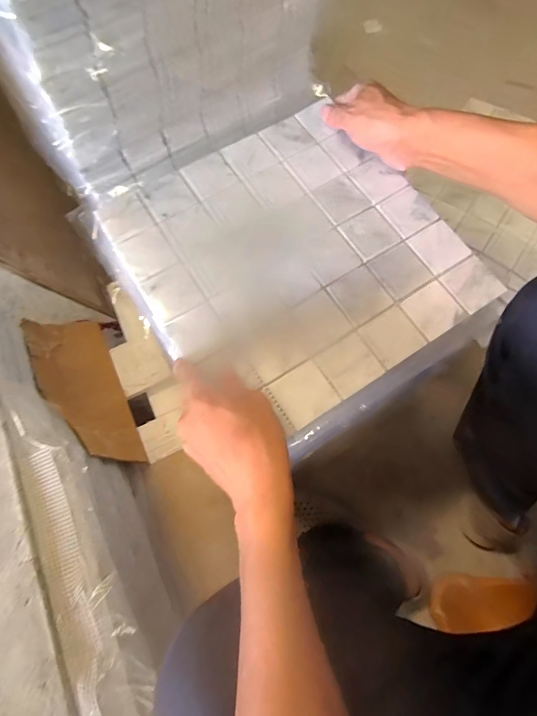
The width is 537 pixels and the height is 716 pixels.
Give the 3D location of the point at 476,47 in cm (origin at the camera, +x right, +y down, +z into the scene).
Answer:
(64.6, -96.3, 115.3)

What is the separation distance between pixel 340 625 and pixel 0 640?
0.948 ft

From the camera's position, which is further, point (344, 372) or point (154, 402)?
point (154, 402)

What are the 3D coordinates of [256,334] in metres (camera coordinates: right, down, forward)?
(-0.011, -0.022, 0.350)

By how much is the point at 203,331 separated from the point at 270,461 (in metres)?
0.15

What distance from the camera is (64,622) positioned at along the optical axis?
1.070ft

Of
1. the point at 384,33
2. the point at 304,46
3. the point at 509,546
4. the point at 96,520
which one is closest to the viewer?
the point at 96,520

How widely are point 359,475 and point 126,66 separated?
0.63 meters

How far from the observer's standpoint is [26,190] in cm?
56.8

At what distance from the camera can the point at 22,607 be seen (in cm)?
32.3

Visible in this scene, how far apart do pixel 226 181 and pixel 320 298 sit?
0.539ft

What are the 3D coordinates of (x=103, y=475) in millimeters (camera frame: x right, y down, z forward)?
(-196, 139, 440)

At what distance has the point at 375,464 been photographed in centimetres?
65.7

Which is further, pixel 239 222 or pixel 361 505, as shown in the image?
pixel 361 505

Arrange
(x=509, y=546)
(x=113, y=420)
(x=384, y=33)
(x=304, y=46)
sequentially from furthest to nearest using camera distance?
(x=384, y=33)
(x=509, y=546)
(x=113, y=420)
(x=304, y=46)

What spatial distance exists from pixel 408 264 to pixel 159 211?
257 millimetres

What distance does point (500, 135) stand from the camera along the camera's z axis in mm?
303

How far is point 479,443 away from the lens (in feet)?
1.69

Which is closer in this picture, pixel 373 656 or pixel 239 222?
pixel 373 656

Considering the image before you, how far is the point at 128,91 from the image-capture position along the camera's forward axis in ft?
1.12

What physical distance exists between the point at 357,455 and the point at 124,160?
56.4cm

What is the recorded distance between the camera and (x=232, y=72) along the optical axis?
15.50 inches

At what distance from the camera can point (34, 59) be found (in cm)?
28.3
